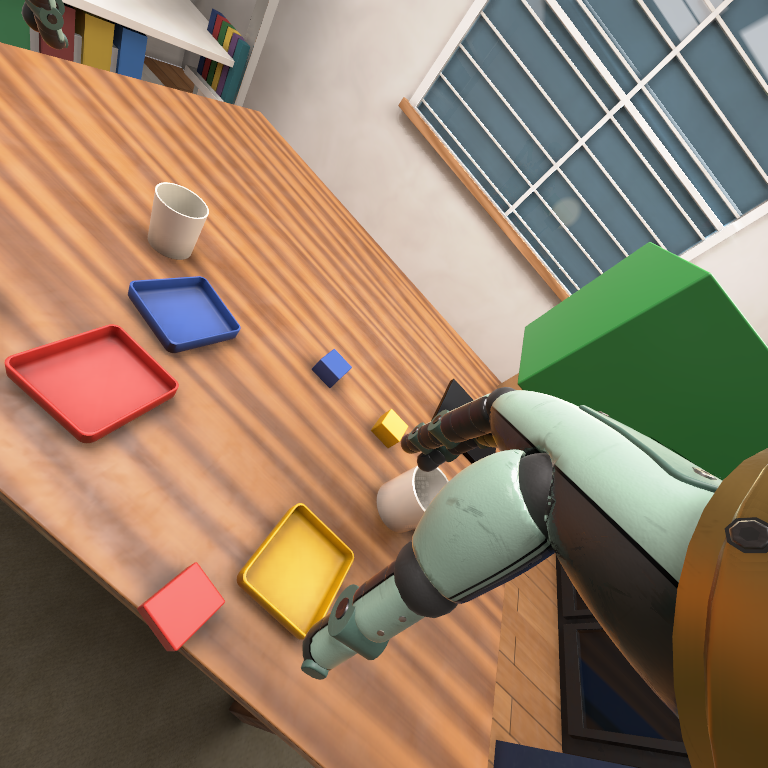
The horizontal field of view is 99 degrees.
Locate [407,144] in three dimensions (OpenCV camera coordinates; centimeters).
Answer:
(14.5, -148.2, 201.1)

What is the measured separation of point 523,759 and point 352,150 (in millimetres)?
3119

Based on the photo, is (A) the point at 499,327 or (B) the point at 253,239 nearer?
(B) the point at 253,239

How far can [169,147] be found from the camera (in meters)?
0.668

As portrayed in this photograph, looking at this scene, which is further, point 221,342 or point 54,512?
point 221,342

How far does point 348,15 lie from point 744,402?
265.1 centimetres

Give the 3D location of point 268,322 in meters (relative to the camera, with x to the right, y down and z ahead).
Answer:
(-0.212, -0.113, 0.596)

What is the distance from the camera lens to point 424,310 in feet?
3.438

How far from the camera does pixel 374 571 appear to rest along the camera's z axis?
0.478m

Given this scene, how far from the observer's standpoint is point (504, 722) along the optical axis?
1.314 meters

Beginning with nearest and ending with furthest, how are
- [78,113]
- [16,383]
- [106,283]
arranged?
[16,383]
[106,283]
[78,113]

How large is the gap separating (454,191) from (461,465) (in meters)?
1.913

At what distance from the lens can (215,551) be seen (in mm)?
368

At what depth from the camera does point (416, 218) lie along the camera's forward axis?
2195mm

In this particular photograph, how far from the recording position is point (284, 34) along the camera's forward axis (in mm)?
1985

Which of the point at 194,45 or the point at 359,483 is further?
the point at 194,45

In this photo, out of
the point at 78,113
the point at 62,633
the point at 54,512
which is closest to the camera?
the point at 54,512

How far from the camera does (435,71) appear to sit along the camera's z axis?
1.761 m

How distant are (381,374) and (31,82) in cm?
77.0

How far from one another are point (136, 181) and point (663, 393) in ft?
2.681

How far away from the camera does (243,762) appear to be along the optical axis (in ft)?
2.635

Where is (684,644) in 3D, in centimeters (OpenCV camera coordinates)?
(3.4, 2.9, 3.7)

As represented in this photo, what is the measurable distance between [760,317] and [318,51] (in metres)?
2.945
